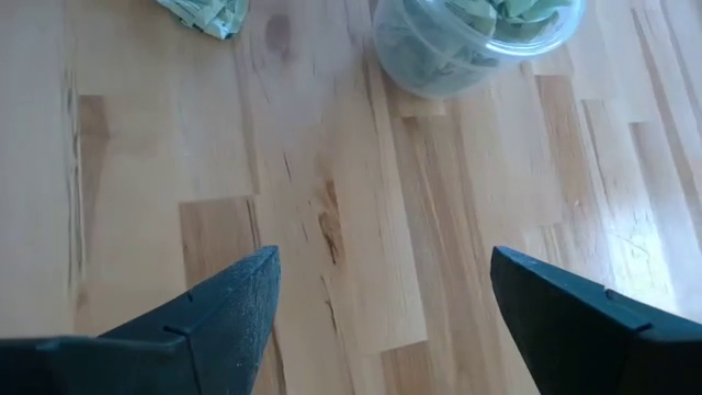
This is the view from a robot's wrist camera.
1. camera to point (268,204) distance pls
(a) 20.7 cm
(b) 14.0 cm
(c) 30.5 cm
a
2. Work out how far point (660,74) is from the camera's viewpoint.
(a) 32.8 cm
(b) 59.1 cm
a
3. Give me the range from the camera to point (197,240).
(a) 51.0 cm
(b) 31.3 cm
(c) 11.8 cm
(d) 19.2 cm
d
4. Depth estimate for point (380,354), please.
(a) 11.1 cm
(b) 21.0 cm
b
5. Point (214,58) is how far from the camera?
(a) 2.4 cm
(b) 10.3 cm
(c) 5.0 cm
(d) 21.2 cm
d
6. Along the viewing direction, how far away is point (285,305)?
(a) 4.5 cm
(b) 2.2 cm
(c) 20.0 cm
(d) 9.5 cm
c
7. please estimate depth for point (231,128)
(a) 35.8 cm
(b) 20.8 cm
b
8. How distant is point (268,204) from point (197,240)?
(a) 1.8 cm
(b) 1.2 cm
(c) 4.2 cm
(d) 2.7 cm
c
